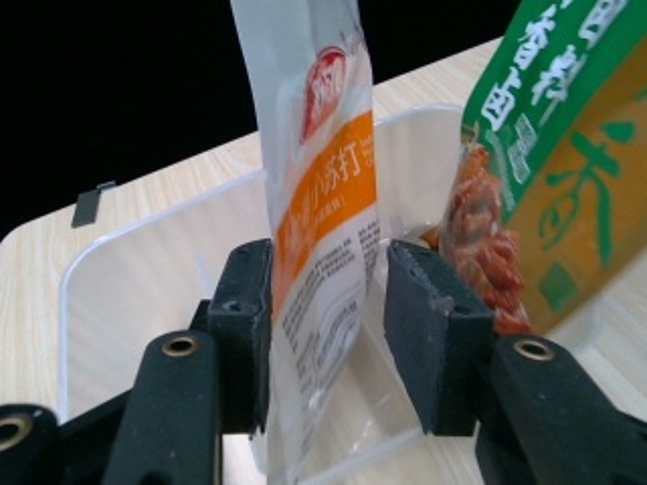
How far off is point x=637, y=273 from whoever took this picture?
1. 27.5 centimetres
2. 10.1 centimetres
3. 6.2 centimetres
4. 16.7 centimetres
1. 27.5 centimetres
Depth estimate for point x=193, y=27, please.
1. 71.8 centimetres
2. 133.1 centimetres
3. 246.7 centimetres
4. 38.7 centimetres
1. 71.8 centimetres
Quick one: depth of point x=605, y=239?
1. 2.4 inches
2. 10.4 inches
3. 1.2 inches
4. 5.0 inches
4. 5.0 inches
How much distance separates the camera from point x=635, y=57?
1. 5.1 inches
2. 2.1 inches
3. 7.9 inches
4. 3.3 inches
1. 5.1 inches
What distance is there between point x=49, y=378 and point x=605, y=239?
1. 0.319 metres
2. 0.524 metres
1. 0.319 metres
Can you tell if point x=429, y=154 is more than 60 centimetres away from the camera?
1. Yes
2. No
2. No
